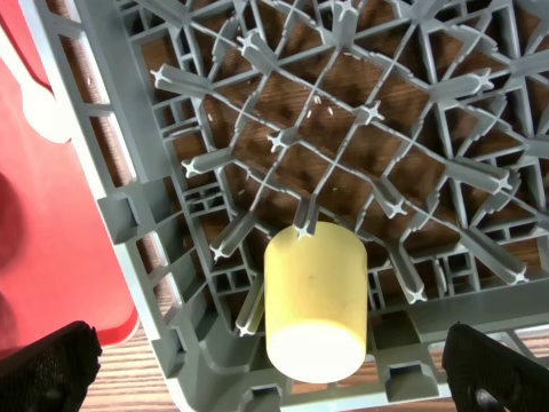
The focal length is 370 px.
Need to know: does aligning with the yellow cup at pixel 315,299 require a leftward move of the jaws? no
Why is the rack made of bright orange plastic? The rack isn't orange; it is grey.
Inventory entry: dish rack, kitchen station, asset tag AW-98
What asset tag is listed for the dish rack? The dish rack's asset tag is AW-98.
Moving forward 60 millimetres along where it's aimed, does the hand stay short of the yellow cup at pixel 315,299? yes
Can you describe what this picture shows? A yellow cylindrical object sits in a grey plastic dish rack on a wood-grain surface, with a red tray holding a pale utensil to the left and dark gripper fingertips at the lower edges.
